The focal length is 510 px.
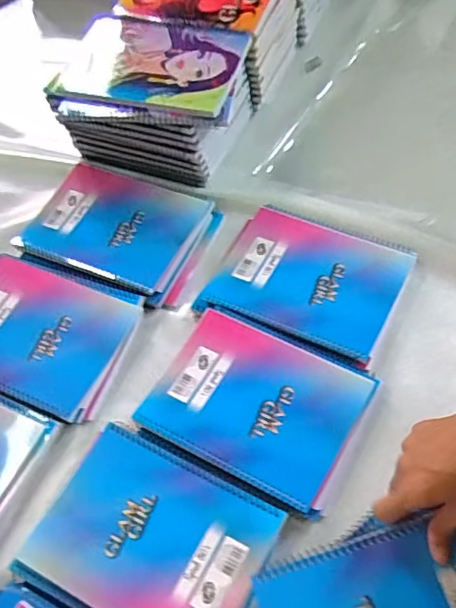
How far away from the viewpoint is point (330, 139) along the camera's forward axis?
0.750 m

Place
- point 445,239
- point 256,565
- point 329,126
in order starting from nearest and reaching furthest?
point 256,565 < point 445,239 < point 329,126

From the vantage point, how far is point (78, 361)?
22.05 inches

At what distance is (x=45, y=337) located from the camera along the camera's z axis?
580 millimetres

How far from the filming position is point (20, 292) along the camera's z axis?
62.2 cm

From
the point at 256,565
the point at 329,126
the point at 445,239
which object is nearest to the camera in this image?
the point at 256,565

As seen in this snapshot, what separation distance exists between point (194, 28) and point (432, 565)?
0.686 m

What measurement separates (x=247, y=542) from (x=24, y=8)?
40.95 inches

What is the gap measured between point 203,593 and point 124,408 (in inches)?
8.38

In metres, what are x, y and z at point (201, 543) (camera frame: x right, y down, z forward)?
(-0.022, 0.215, 0.421)

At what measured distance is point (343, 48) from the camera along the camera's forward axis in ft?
2.778

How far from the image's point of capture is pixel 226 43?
27.39 inches

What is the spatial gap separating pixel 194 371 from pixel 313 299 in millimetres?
152

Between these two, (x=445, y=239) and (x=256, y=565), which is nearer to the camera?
(x=256, y=565)

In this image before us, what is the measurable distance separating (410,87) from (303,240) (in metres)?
0.365

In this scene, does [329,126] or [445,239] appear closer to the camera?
[445,239]

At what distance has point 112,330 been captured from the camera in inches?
22.72

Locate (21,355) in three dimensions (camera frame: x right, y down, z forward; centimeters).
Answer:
(-22.0, 6.6, 57.2)

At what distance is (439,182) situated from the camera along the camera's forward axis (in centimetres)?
67.9

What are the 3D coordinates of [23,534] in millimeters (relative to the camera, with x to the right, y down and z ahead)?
(-193, 225, 472)

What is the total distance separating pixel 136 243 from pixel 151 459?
0.280m

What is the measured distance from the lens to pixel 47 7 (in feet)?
3.511
